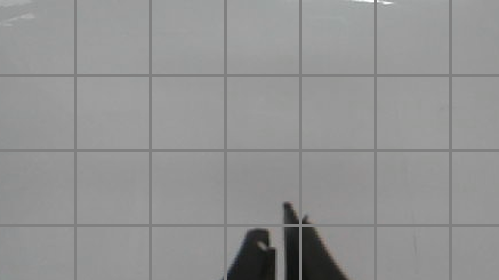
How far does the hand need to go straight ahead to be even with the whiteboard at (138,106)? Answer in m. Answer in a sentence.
I'd say 0.27 m.
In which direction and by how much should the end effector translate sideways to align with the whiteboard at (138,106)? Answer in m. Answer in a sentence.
I'd say 0.10 m to the left.
